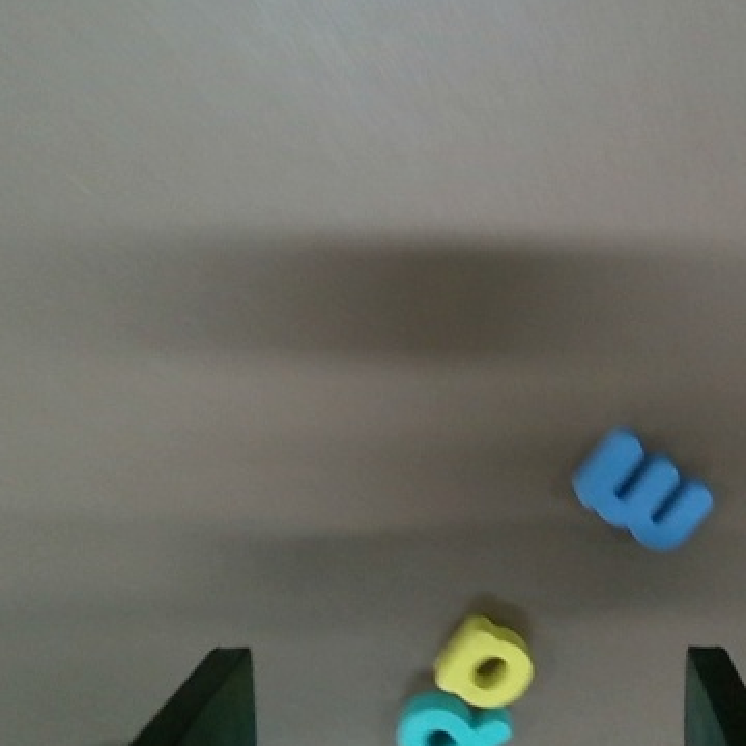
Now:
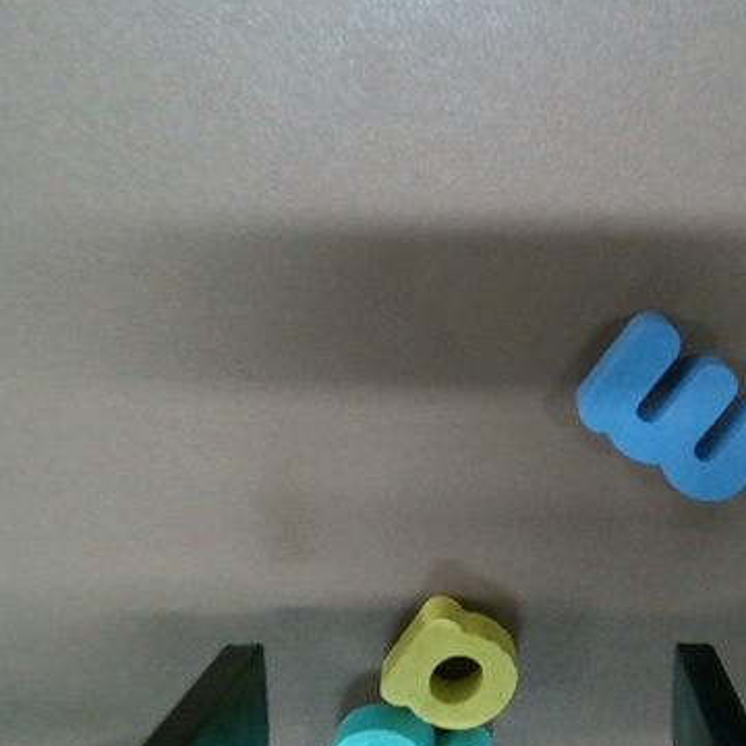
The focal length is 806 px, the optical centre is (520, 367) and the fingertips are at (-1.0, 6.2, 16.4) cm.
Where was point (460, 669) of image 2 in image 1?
[492, 665]
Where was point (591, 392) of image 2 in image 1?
[583, 481]
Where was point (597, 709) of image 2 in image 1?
[585, 690]
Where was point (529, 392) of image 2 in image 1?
[540, 478]
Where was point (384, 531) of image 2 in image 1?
[439, 572]
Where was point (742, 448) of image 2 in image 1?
[682, 515]
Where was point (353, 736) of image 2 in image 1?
[415, 714]
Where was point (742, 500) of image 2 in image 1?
[682, 549]
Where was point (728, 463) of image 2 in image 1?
[673, 525]
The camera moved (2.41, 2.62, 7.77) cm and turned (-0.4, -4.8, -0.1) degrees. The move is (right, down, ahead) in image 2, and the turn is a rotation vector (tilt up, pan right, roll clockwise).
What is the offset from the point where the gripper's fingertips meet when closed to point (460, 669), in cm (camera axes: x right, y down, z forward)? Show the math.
Same point in image 1: (492, 665)
Lens distortion: small
Corrected for the turn = (492, 665) rotated by (0.4, 4.8, 0.1) degrees = (559, 659)
Shift in x = 559 - 460 = 99 px
Pixels from centre = 559 - 520 = 39 px
Depth = (focal length * move right - pixels from centre * move ahead) / shift = (806 * 2.41 - 39 * 7.77) / 99 = (1942.46 - 303.03) / 99 = 1639.43 / 99 = 16.6 cm
Right of the camera = (x - centre x) * depth / focal length = (460 - 520) * 16.6 / 806 = -1.2 cm
Down from the camera = (y - centre y) * depth / focal length = (669 - 367) * 16.6 / 806 = 6.2 cm
From the fingertips = (right, down, depth) - fingertips = (-1.2, 6.2, 16.6) - (-1.0, 6.2, 16.4) = (-0.2, 0.0, 0.2) cm
Between the fingers? yes
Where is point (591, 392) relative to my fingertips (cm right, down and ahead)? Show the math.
Same point in image 1: (583, 481)
Lens distortion: small
Corrected for the turn = (583, 481) rotated by (0.4, 4.8, 0.1) degrees = (651, 477)
Shift in y = 477 - 392 = 85 px
Pixels from centre = 477 - 367 = 110 px
Depth = (focal length * move down - pixels from centre * move ahead) / shift = (806 * 2.62 - 110 * 7.77) / 85 = (2111.72 - 854.7) / 85 = 1257.02 / 85 = 14.8 cm
Right of the camera = (x - centre x) * depth / focal length = (591 - 520) * 14.8 / 806 = 1.3 cm
Down from the camera = (y - centre y) * depth / focal length = (392 - 367) * 14.8 / 806 = 0.5 cm
From the fingertips = (right, down, depth) - fingertips = (1.3, 0.5, 14.8) - (-1.0, 6.2, 16.4) = (2.3, -5.7, -1.6) cm
Between the fingers? no
